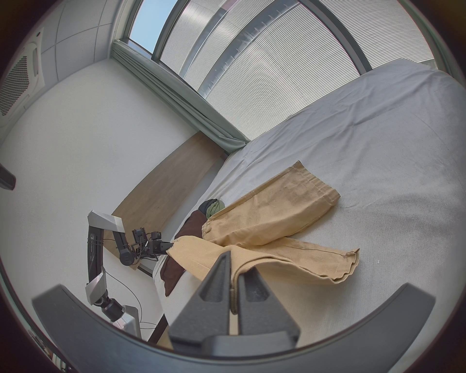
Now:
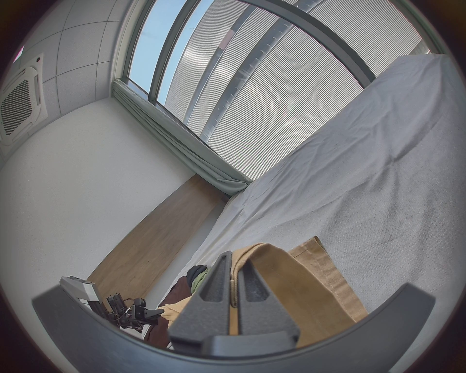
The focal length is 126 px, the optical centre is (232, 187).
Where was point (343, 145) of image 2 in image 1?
[327, 114]
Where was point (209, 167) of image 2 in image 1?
[211, 125]
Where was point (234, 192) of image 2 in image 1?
[233, 149]
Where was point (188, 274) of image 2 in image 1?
[200, 207]
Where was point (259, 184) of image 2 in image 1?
[257, 142]
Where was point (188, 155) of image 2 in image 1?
[193, 113]
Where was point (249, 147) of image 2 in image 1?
[251, 109]
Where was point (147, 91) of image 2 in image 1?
[150, 51]
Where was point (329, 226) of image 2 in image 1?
[308, 157]
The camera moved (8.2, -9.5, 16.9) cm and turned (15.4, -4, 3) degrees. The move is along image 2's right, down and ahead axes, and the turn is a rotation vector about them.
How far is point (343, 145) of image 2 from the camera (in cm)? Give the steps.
In image 1: (327, 114)
Lens distortion: too large to triangulate
Depth by eye: about 35.1 cm
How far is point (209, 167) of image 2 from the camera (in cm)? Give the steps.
In image 1: (211, 125)
Lens distortion: small
Corrected for the turn = (211, 125) rotated by (-15.4, 4, -3) degrees = (219, 164)
Parallax in x = 219 - 209 = 10 px
Pixels from centre = 219 - 232 = -13 px
Depth = (focal length * move right - pixels from centre * move ahead) / parallax = (126 * 8.2 - (-13) * 16.9) / 10 = (1033.2 - (-219.7)) / 10 = 1252.9 / 10 = 125.3 cm
